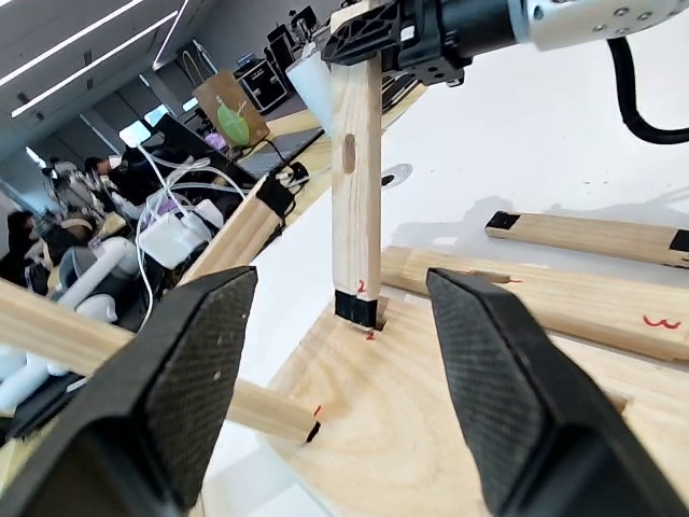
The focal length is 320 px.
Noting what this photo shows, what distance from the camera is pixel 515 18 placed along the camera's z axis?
6.73 inches

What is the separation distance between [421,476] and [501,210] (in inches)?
9.80

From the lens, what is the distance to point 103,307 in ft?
1.76

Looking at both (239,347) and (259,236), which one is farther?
(259,236)

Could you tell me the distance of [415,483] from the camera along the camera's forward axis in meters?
0.17

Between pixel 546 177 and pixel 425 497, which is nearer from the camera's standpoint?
pixel 425 497

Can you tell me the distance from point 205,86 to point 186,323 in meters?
1.37

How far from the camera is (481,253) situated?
0.29 meters

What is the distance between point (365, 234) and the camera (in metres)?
0.23

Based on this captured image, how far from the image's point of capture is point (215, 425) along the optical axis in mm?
75

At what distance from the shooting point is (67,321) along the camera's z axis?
0.14 metres

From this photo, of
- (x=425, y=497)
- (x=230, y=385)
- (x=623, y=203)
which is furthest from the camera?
(x=623, y=203)

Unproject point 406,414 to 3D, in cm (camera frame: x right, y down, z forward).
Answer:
(3.9, 8.9, 19.7)

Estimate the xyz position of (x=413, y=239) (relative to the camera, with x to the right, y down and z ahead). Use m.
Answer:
(0.078, -0.029, 0.354)

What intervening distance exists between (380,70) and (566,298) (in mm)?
189

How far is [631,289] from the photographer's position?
0.19 m

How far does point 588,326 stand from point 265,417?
0.647 ft

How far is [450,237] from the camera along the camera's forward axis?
0.33m

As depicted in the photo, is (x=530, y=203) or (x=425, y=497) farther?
(x=530, y=203)

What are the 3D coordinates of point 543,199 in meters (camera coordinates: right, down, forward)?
(0.184, -0.061, 0.300)

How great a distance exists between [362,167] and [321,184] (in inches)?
16.79

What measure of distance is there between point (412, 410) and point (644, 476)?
16.7 centimetres

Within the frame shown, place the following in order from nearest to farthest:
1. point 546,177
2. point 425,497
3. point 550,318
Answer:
1. point 425,497
2. point 550,318
3. point 546,177
